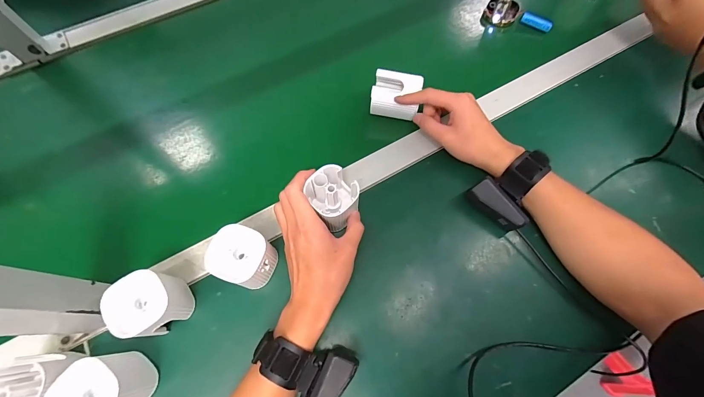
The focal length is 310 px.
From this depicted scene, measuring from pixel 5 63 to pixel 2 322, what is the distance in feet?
1.479

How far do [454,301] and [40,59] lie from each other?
2.317ft

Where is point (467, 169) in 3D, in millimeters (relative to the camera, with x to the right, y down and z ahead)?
(151, -38, 404)

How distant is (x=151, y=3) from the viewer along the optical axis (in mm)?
543

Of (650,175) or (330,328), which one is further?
(650,175)

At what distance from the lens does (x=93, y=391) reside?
0.275m

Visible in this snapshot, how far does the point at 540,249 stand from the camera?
375 mm

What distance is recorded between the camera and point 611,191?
1.359ft

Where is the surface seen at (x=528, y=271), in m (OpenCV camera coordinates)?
(0.209, 0.087, 0.367)

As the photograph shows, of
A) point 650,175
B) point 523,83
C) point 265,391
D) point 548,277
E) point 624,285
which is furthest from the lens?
point 523,83

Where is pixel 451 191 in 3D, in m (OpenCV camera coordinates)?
(0.130, -0.009, 0.403)

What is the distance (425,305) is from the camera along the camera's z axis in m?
0.353

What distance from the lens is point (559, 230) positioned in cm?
36.0

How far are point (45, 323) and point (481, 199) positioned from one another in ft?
1.553

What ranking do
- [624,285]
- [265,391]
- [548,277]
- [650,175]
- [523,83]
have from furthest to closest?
[523,83] → [650,175] → [548,277] → [624,285] → [265,391]

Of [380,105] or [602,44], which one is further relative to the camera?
[602,44]

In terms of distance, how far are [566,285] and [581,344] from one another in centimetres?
6.1

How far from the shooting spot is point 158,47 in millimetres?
505

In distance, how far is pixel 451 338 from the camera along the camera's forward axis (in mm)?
341

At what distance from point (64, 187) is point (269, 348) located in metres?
0.390

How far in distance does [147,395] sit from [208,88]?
0.397 m

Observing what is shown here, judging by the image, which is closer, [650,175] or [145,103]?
[650,175]

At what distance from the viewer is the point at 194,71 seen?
484 mm
